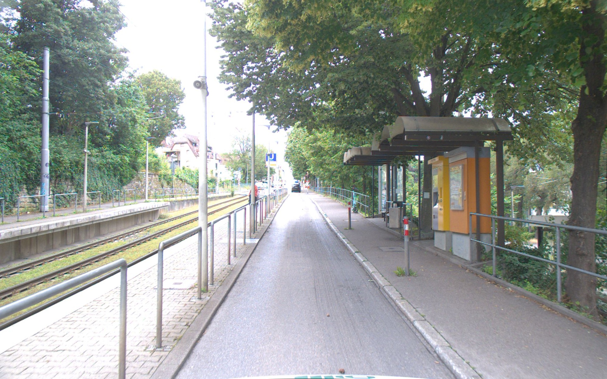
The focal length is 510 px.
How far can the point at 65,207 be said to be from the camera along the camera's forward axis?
27573 millimetres

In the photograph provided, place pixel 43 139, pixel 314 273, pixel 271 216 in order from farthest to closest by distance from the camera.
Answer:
pixel 43 139, pixel 271 216, pixel 314 273

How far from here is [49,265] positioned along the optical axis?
16.3 meters

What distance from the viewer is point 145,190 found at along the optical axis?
42.4 m

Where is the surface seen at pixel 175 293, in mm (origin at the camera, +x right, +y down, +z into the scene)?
(-1826, 1405, 7019)

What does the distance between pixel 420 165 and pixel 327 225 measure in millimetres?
6524

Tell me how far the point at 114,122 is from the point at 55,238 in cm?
1666

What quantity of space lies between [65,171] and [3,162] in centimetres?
544

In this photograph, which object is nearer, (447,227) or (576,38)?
(576,38)

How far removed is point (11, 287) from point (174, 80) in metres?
54.6

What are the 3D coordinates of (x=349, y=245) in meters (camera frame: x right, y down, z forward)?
(1.06, 1.45, 13.02)

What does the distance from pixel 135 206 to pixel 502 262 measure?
2685 centimetres

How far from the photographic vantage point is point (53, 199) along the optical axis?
26343mm

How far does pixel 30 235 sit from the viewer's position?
1695cm

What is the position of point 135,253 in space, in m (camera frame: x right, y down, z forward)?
(-6.42, 2.37, 18.89)

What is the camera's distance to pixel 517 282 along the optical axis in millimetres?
8103

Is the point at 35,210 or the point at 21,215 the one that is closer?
the point at 21,215

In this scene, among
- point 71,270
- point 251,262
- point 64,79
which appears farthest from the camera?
point 64,79

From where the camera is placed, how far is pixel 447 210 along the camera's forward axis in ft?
36.5

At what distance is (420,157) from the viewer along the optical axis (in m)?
13.9

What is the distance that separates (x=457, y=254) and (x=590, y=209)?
11.9ft

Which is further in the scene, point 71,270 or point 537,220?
point 71,270

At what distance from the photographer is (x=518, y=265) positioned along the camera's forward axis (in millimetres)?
9008
